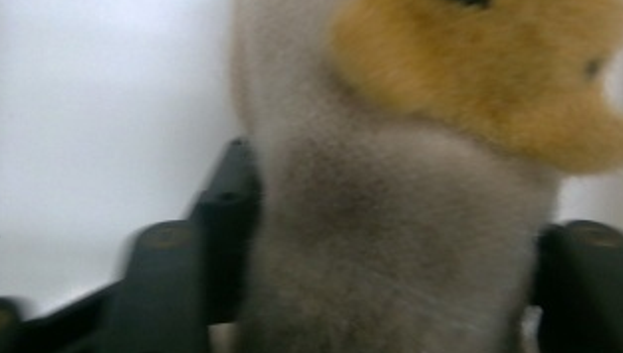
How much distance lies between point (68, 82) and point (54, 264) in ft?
0.161

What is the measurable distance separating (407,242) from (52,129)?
0.099m

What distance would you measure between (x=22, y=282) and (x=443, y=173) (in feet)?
0.368

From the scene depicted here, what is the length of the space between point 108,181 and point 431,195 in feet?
0.294

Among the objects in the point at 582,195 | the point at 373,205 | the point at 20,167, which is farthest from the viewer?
the point at 582,195

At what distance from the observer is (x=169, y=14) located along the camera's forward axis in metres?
0.119

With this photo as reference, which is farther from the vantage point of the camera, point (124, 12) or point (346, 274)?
point (124, 12)

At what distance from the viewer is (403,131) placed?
71 millimetres

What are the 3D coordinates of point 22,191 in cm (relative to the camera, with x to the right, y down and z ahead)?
(-7.6, 0.4, 11.5)

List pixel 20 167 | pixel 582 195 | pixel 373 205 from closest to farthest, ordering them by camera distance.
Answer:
pixel 373 205
pixel 20 167
pixel 582 195

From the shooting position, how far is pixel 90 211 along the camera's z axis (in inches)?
4.66

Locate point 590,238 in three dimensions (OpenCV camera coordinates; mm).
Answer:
(49, 11, 73)

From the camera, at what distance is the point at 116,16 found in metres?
0.117

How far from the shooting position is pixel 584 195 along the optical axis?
0.137 m

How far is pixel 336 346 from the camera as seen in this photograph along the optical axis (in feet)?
0.231

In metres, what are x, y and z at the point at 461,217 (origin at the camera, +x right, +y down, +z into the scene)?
(0.025, 0.007, 0.070)

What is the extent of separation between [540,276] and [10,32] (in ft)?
0.446

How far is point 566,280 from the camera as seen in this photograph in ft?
0.226

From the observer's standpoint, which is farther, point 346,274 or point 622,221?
point 622,221

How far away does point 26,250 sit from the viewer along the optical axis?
11.6 centimetres

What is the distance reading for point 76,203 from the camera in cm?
11.8

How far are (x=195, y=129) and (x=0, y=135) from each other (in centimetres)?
4.9

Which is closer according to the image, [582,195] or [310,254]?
[310,254]
